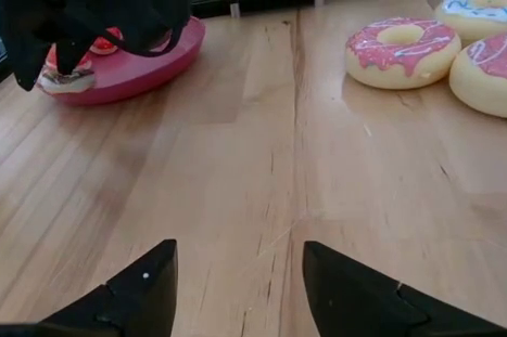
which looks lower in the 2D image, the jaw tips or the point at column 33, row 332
the point at column 33, row 332

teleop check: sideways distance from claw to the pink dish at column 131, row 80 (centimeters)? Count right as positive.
-8.6

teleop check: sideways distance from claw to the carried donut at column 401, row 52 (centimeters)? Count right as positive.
13.0

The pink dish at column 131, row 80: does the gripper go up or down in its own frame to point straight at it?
up

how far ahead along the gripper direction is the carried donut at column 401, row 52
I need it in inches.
7.2

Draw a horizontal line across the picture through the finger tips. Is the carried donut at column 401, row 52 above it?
yes

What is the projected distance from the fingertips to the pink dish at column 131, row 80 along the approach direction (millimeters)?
257

